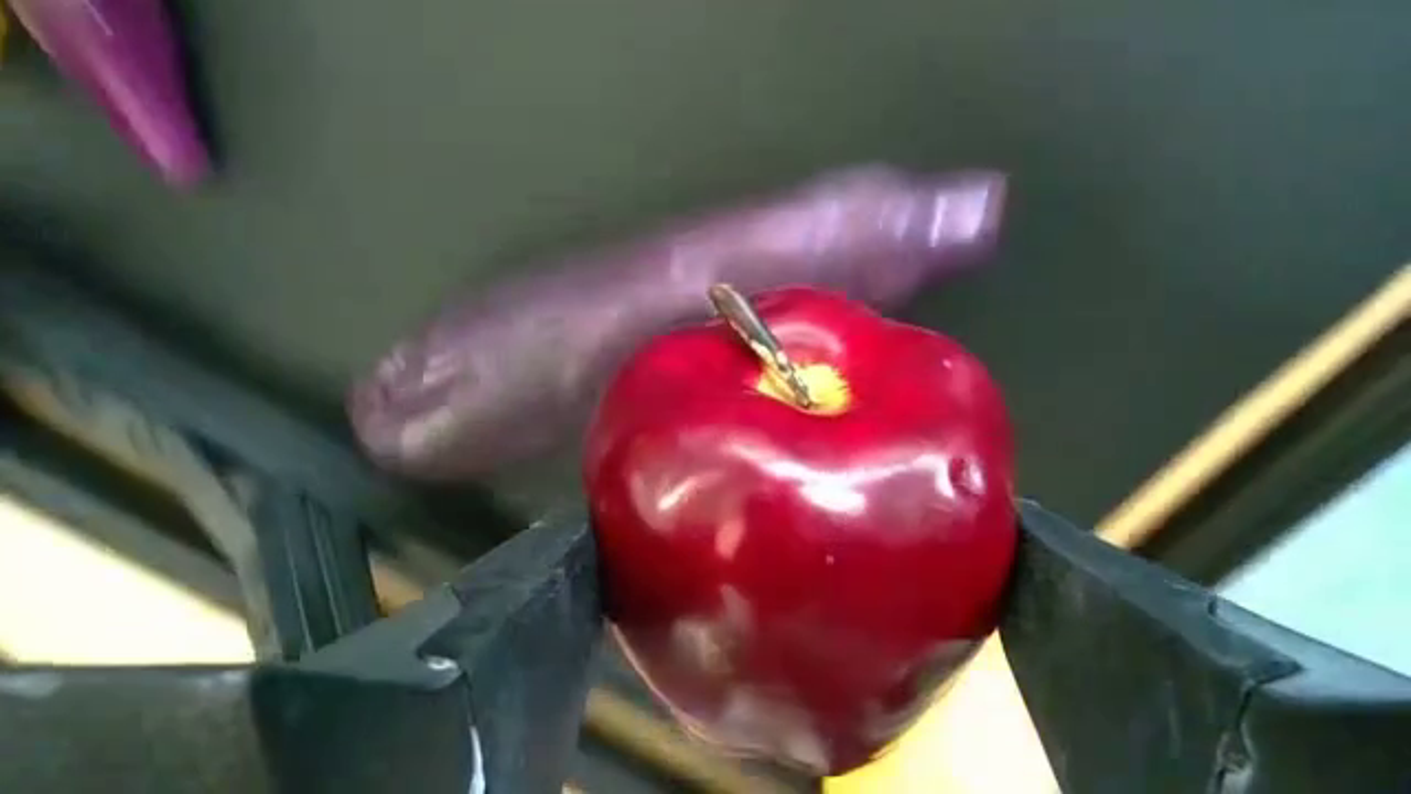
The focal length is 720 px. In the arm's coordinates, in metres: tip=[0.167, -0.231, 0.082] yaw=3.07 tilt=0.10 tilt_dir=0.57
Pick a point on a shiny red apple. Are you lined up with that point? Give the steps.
Shiny red apple: pixel (799, 508)
Going straight down, the gripper lands at: (778, 529)
Offset right in the image ≈ 0.003 m
Offset up in the image ≈ 0.017 m
Image right, in the arm's axes = (cos(yaw), sin(yaw)) = (cos(3.07), sin(3.07)) = (-0.997, 0.072)
Image up, in the arm's axes = (-sin(yaw), cos(yaw)) = (-0.072, -0.997)
Move = offset right × image right + offset up × image up = 0.003 × (-0.997, 0.072) + 0.017 × (-0.072, -0.997) = (-0.004, -0.017) m
Goal = tip + move = (0.167, -0.231) + (-0.004, -0.017) = (0.163, -0.248) m
Distance to move = √((-0.004)² + (-0.017)²) = 0.017 m
Lined up (within 0.02 m)? 0.017 < 0.02, so yes
